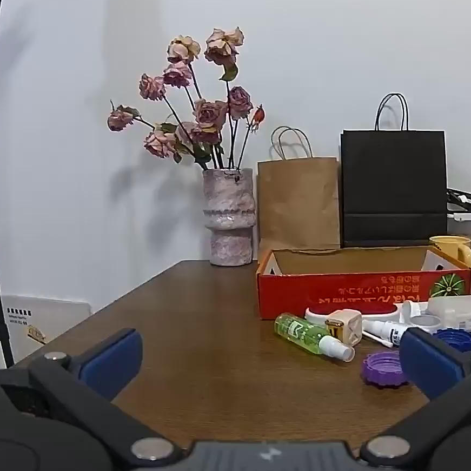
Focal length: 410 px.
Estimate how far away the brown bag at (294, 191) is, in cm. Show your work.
Physical size ≈ 20.6 cm
Opposite edges: (257, 192), (337, 190)
Apparent size = √((337 − 257)² + (192 − 190)²) = 80 px
Depth = focal length × physical size ÷ apparent size = 410 × 20.6 ÷ 80 = 105.6 cm
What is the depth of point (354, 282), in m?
0.578
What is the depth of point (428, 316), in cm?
50.5
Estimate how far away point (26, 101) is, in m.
1.140
